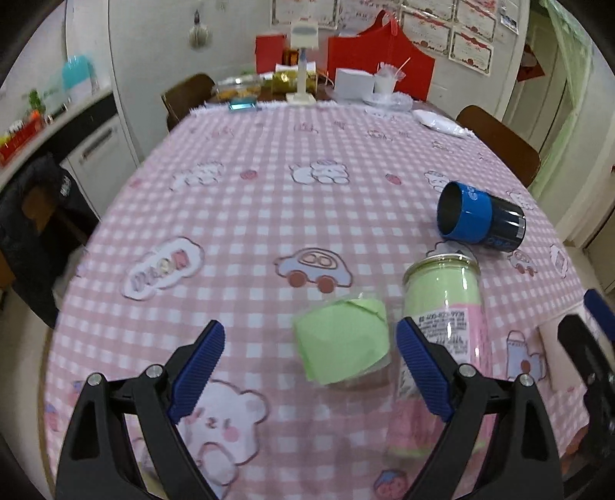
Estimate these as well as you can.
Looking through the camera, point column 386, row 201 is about 27.8 centimeters away.
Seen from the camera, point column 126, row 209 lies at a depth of 24.9 centimeters.
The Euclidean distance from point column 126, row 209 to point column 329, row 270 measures 28.1 centimeters.
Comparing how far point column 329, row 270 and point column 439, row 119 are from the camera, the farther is point column 439, row 119.
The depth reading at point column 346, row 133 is 39.7 centimeters.
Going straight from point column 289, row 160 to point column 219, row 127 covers 21.2 centimeters.
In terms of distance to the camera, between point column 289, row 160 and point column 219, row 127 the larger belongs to point column 219, row 127.
